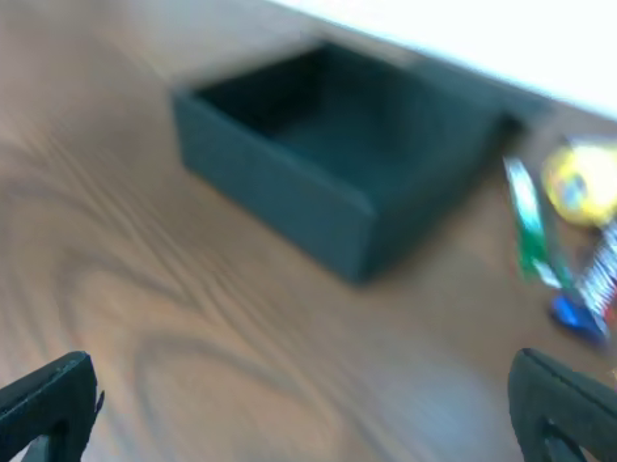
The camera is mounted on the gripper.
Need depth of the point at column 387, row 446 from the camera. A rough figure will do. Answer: 23 centimetres
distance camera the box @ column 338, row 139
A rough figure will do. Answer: 43 centimetres
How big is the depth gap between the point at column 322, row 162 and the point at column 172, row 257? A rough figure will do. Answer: 9 centimetres
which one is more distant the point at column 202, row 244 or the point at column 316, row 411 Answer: The point at column 202, row 244
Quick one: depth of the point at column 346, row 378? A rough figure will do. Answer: 25 centimetres
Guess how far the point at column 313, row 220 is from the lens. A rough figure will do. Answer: 29 centimetres
